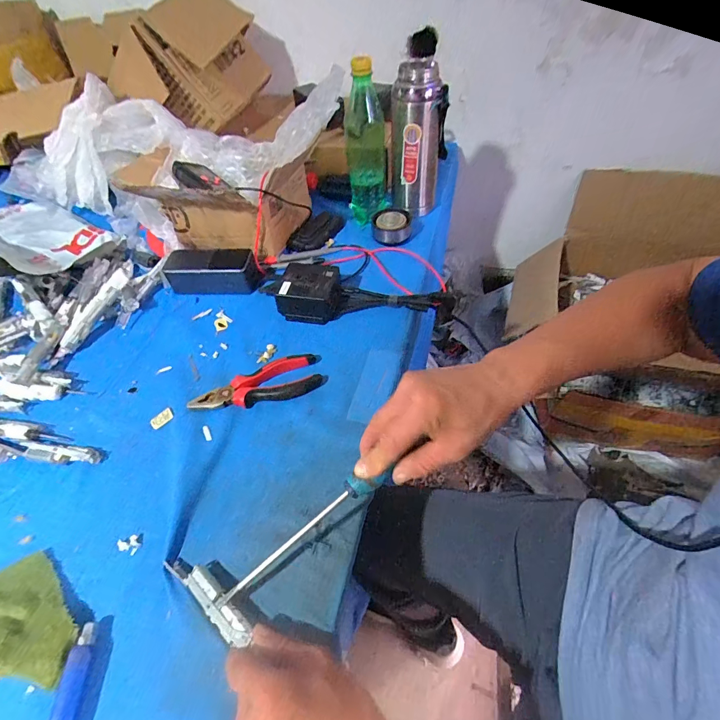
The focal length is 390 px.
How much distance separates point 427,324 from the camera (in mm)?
545

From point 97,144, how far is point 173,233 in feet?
0.745

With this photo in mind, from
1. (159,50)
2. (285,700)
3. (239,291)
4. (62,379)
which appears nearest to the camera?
(285,700)

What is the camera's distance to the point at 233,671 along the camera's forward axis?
0.915ft

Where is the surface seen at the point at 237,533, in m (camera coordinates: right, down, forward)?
(-0.118, 0.168, 0.377)

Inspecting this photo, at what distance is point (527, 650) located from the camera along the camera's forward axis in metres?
0.394

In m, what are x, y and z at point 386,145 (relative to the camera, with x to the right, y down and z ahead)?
(0.048, -0.386, 0.702)

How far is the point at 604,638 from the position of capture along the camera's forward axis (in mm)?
331

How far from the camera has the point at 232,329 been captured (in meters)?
0.554

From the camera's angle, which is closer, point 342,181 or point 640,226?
point 342,181

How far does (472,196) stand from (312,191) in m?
0.406

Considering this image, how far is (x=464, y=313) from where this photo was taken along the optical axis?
109.4cm

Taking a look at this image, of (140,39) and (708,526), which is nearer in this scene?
(708,526)

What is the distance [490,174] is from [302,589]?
869mm

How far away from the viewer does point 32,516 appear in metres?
0.402

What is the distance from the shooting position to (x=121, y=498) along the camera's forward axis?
40.8cm

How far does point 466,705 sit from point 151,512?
74.4cm

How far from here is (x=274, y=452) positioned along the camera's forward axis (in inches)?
16.86

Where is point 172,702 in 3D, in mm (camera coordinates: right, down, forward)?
(-145, 265, 303)

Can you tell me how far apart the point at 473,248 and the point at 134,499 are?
3.231 ft

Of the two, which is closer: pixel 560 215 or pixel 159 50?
pixel 159 50

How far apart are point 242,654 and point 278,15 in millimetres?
1072

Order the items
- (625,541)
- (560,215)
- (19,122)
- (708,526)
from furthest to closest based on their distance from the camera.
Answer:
(560,215) > (19,122) > (625,541) > (708,526)
